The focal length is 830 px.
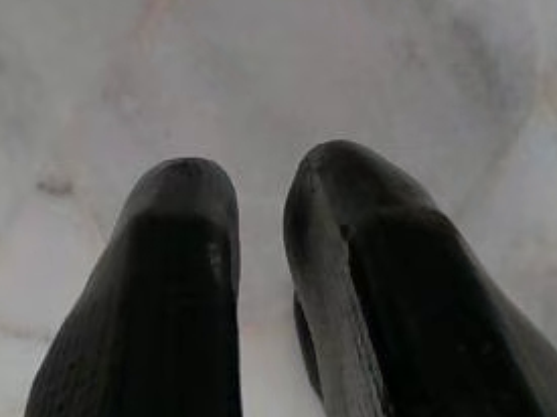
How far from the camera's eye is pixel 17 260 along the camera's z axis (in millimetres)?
699

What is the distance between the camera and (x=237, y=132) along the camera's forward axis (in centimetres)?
69.9

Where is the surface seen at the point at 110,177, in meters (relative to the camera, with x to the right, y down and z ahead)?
(-0.144, -0.026, 0.699)

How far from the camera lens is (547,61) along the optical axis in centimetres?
69.7

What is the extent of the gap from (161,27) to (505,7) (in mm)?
293

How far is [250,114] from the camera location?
0.699m

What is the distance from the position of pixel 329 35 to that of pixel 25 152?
11.10 inches

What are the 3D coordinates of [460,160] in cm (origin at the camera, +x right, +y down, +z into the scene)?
(14.8, -4.0, 69.4)

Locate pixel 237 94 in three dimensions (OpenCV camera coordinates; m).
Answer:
(-0.035, -0.098, 0.700)

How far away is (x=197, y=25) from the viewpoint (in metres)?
0.703

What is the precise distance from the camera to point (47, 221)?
69.9 centimetres

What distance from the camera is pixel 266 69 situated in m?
0.701

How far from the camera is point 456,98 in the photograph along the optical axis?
696 mm

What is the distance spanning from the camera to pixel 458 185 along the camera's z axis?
2.273 feet
